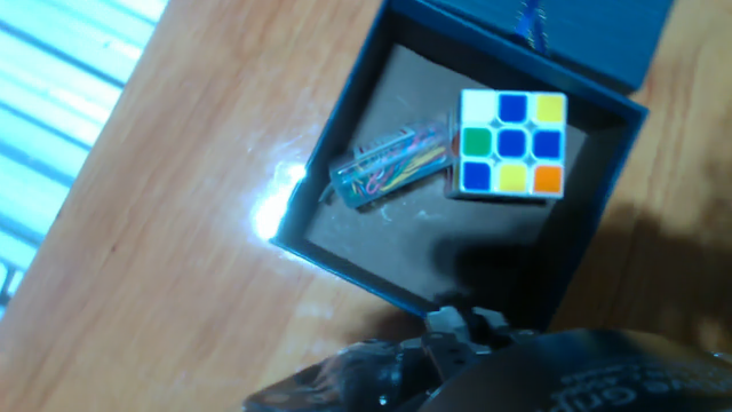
[request] If the image is read out row by row starting from the top, is the lid reached before the multicoloured puzzle cube seen at (507, 124)?
[reply] yes
[request] Working up from the photo's lower edge, would the lid be met sooner than the multicoloured puzzle cube seen at (507, 124)?
[reply] no
[request] If someone accidentally deleted half the image and the multicoloured puzzle cube seen at (507, 124) vanished, which half went, right or left?
[reply] right
